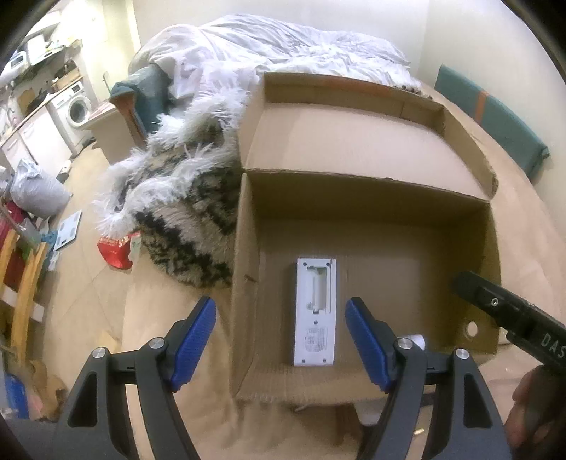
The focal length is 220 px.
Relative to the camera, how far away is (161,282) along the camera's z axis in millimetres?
268

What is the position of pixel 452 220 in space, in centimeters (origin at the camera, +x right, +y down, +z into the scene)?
(22.8, -2.7, 22.2)

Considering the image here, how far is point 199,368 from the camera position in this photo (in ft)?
0.684

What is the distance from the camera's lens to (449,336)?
8.41 inches

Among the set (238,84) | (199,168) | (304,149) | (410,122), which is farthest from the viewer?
(238,84)

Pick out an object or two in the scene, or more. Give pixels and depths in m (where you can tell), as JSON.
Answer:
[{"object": "shaggy black-and-white throw", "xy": [183, 198], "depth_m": 0.234}, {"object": "white duvet", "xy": [283, 45]}, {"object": "open cardboard box", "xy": [354, 198], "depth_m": 0.202}, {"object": "white remote", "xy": [316, 311], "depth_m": 0.222}, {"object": "teal cushion", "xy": [495, 120]}]

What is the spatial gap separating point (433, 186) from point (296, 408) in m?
0.268

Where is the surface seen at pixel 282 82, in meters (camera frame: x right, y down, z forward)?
(0.002, -0.219, 0.244)

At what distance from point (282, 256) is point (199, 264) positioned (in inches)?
4.14

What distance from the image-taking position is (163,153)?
0.277 meters

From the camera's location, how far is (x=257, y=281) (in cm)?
24.5

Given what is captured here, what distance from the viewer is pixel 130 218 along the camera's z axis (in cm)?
24.2

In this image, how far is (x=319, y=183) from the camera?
182 millimetres

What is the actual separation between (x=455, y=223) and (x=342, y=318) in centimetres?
20.5

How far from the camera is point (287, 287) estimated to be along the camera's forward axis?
0.247m

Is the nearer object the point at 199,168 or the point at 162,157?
the point at 199,168

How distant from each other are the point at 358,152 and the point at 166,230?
0.218 metres

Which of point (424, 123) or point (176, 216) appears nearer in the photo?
point (176, 216)
